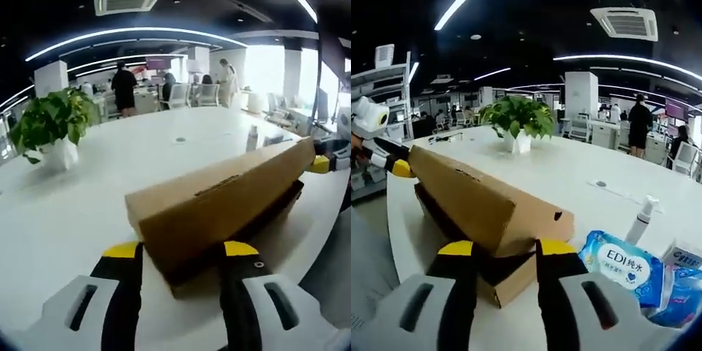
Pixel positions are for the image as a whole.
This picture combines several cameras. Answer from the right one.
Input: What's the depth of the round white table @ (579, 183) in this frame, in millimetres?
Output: 499 millimetres
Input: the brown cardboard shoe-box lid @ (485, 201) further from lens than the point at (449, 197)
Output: No
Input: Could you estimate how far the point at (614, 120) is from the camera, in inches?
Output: 175.6 inches
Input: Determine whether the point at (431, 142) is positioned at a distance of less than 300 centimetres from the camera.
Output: Yes
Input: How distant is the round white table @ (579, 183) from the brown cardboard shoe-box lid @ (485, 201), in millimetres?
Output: 447 millimetres
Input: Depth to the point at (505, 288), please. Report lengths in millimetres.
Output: 125 millimetres
